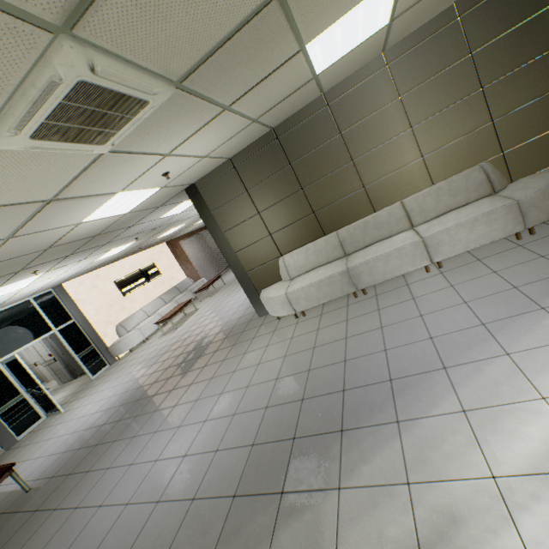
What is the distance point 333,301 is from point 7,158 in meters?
4.64

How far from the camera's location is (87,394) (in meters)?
7.92

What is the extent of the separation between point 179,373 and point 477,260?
5739 millimetres

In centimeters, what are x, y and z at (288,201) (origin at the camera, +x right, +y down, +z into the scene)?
(28, -144, 537)

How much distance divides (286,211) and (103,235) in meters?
4.00

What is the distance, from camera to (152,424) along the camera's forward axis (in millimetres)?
4391

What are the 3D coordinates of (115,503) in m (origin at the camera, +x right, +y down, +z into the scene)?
(-1.82, 2.62, 3.14)

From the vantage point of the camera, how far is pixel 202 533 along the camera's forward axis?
2.28 m

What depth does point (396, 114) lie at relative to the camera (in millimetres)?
4430

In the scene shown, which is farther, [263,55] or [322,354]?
[322,354]

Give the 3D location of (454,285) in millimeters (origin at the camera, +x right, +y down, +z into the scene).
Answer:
(2423, 145, 3701)

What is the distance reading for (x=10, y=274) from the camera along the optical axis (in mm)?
5023

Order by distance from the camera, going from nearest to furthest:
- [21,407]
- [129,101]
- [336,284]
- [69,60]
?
1. [69,60]
2. [129,101]
3. [336,284]
4. [21,407]

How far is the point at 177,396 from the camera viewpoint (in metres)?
4.83

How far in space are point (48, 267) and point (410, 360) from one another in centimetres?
725

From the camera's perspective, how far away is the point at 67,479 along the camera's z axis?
4.16 m

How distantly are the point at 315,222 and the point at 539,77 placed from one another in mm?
3727

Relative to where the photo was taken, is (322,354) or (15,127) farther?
(322,354)

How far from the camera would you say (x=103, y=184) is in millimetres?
3393

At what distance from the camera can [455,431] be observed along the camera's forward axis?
201cm

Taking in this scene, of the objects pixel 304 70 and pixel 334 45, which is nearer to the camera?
pixel 334 45

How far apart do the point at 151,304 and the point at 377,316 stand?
35.1 ft

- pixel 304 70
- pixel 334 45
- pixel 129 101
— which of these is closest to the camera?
pixel 129 101
